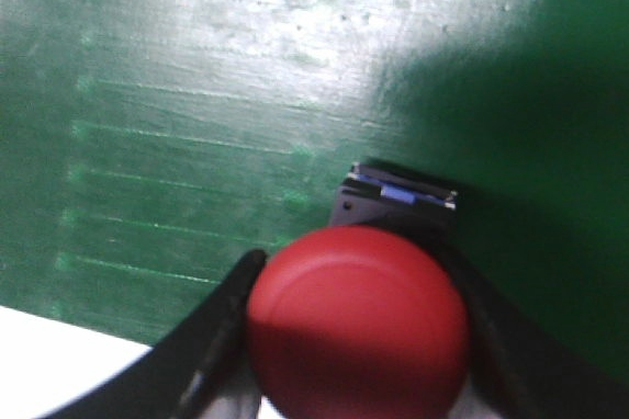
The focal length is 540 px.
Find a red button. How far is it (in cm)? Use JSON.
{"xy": [357, 320], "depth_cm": 8.5}
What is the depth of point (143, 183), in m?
0.176
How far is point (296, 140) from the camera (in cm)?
16.6
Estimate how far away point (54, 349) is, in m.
0.191
